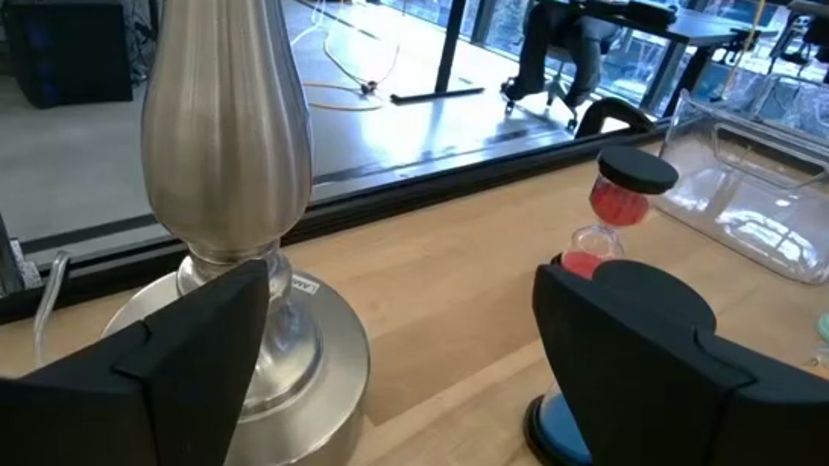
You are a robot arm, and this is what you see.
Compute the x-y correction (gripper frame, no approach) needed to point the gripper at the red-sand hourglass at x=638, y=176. Right by 15.7 cm / down by 3.1 cm.
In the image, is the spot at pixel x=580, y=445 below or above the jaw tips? Below.
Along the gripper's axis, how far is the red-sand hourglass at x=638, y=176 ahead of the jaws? Approximately 17.9 cm.
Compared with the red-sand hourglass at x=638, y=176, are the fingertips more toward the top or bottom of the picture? Bottom.
